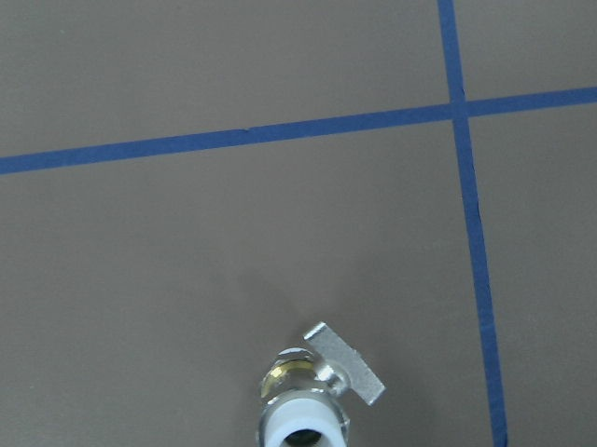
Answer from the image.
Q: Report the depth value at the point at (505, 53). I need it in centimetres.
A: 27.6
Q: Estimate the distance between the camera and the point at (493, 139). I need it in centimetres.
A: 27.6
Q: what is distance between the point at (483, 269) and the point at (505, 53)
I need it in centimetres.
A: 13.9
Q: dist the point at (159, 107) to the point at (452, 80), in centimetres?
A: 18.4
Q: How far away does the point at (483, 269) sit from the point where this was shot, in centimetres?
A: 27.7
